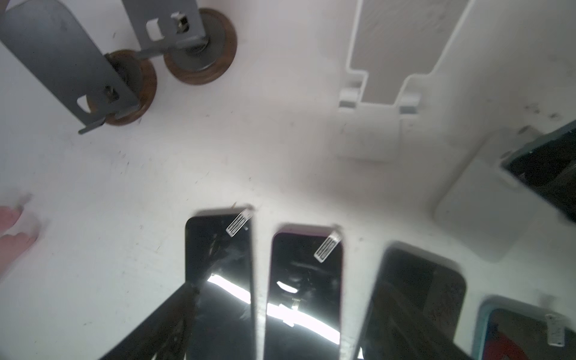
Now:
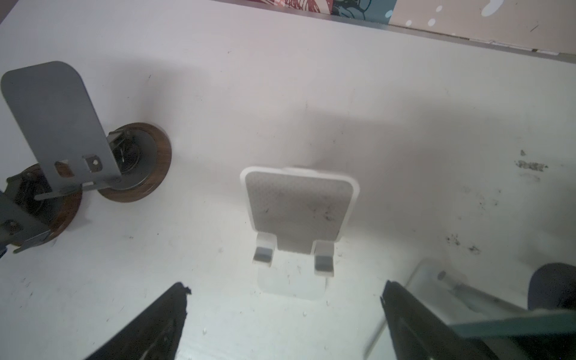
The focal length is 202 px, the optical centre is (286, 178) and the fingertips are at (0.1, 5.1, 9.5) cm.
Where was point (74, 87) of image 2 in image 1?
out of view
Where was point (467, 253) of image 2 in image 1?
[546, 120]
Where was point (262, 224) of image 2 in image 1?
[359, 58]
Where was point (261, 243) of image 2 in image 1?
[345, 95]
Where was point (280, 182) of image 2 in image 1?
out of view
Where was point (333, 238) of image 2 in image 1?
[429, 71]
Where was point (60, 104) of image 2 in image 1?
out of view
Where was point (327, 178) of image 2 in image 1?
out of view
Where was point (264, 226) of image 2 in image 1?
[360, 61]
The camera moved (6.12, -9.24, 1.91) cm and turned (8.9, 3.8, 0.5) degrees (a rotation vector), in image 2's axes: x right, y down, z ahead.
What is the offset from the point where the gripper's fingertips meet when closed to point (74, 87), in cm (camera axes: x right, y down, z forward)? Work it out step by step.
Same point in image 1: out of view, so can't triangulate
Depth by eye: about 16.4 cm
Right of the camera: about -17.3 cm
Down from the camera: about -6.9 cm
Offset = (right, down, depth) - fingertips = (-17.3, -6.9, 16.4) - (0.1, 5.1, 9.5) = (-17.4, -12.0, 6.9) cm
Between the fingers? no
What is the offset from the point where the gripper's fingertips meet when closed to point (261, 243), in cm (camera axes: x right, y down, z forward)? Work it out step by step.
Same point in image 1: (345, 95)
Lens distortion: small, but non-square pixels can throw off triangulation
Depth by eye: about 17.1 cm
Right of the camera: about -2.1 cm
Down from the camera: about 5.1 cm
Offset = (right, down, depth) - fingertips = (-2.1, 5.1, 17.1) - (0.1, 5.1, 9.5) = (-2.2, 0.0, 7.6) cm
Between the fingers? no
